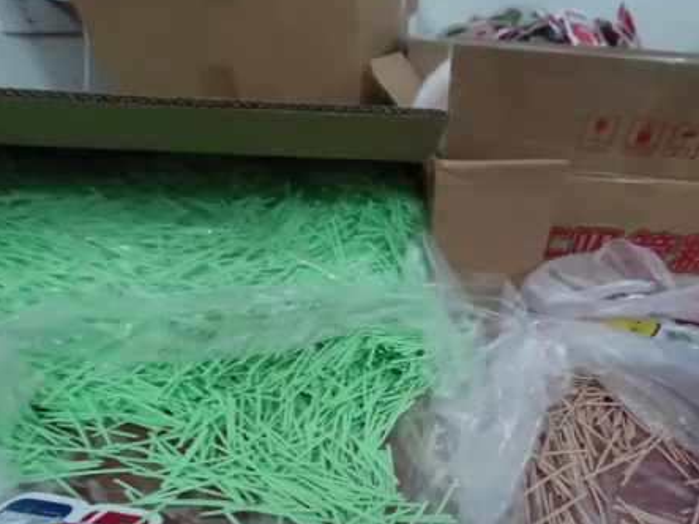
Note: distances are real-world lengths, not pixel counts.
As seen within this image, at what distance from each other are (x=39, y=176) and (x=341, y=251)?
1.117 feet

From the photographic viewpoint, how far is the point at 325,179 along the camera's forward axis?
0.637 metres

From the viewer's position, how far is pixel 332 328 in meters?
0.523

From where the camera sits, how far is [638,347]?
1.416 feet

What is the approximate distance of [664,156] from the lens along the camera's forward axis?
57.7cm

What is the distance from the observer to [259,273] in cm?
55.9

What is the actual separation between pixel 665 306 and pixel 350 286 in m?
0.340

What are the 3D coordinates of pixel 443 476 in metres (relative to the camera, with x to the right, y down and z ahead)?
(0.079, 0.249, 0.391)

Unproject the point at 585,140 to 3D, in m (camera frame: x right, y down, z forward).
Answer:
(0.264, -0.174, 0.589)

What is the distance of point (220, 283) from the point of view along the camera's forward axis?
550mm

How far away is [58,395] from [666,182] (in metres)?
0.726

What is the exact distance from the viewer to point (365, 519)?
0.359 metres

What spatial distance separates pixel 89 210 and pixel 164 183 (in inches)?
3.55

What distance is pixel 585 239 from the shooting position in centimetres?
65.7

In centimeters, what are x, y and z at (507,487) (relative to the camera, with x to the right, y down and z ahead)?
(12.2, 23.3, 33.6)

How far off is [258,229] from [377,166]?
0.169 m

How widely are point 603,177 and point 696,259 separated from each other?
20.8 cm

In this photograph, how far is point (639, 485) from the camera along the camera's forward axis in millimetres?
389
